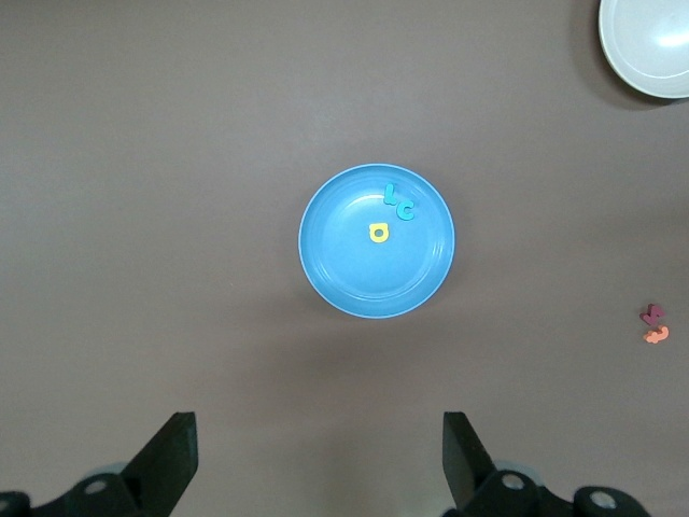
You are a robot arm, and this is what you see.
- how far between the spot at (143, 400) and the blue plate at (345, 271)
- Roughly 34.2 cm in a straight line.
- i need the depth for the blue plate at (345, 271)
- Approximately 55.1 cm.
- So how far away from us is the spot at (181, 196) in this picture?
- Approximately 54.2 cm.
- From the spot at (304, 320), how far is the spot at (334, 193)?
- The distance is about 17.6 cm.
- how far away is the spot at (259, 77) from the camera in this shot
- 51.7 cm or so.
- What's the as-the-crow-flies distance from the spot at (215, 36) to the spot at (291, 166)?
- Roughly 18.1 cm.
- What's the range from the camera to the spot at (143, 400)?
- Looks like 58.9 cm.
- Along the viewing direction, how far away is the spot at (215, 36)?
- Depth: 50.9 cm.
